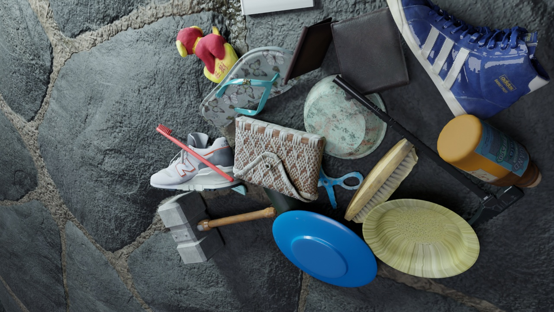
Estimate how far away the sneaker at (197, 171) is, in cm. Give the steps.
Edge pixels: (150, 181), (241, 181)
Real size across the line of sight: about 20.4 cm
Size in the image = 241 - 150 = 91 px
Focal length: about 400 px
Distance from the camera = focal length * real size / size in the image = 400 * 20.4 / 91 = 89.7 cm
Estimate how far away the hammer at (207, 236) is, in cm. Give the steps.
Edge pixels: (183, 261), (273, 206)
Real size across the line of sight: about 24.1 cm
Size in the image = sqrt((273 - 183)^2 + (261 - 206)^2) = 105 px
Distance from the camera = focal length * real size / size in the image = 400 * 24.1 / 105 = 91.8 cm
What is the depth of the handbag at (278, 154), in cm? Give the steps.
Edge pixels: (235, 148), (319, 170)
Real size across the line of sight: about 16.1 cm
Size in the image = sqrt((319 - 235)^2 + (170 - 148)^2) = 87 px
Distance from the camera = focal length * real size / size in the image = 400 * 16.1 / 87 = 74.0 cm
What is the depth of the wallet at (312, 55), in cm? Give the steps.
Edge pixels: (331, 17), (284, 84)
Real size across the line of sight: about 12.7 cm
Size in the image = sqrt((331 - 284)^2 + (84 - 17)^2) = 82 px
Distance from the camera = focal length * real size / size in the image = 400 * 12.7 / 82 = 62.0 cm
